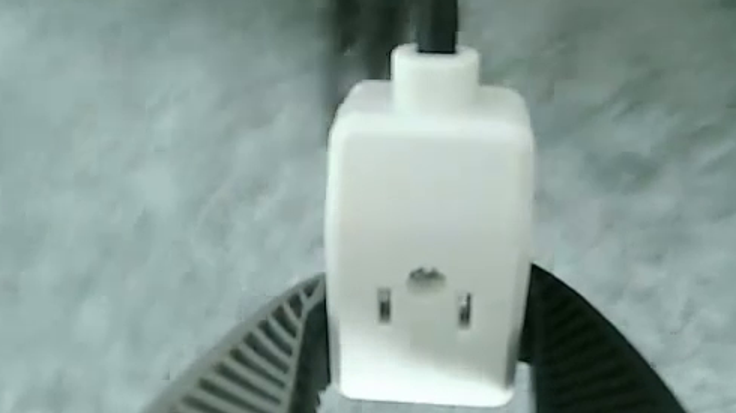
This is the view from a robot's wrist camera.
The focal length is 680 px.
> Wider than 0.8 inches? I mean the white socket block. Return JSON.
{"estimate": true}
> I need the length of the white socket block. Give it in inches. Return JSON.
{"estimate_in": 2}
> Estimate how far from the lens the white socket block is. Give it in inches. Return JSON.
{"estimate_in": 4}
